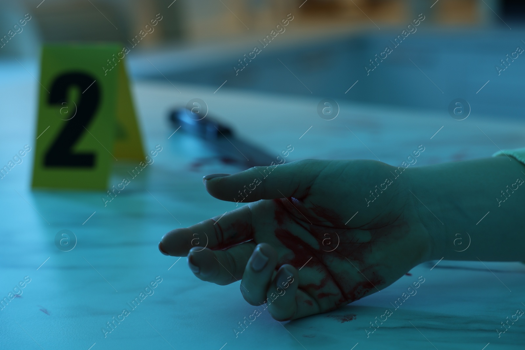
Query: What's the overall length of the yellow crime scene marker at (83, 117)? No need to be exact.
Result: 174 mm
Query: Planning a pinch grasp: is the yellow crime scene marker at (83, 117) narrower than the 270 mm finger gap?
Result: yes
Query: How about the blurred knife at (220, 138), does it exceed 20 mm across?
Result: yes
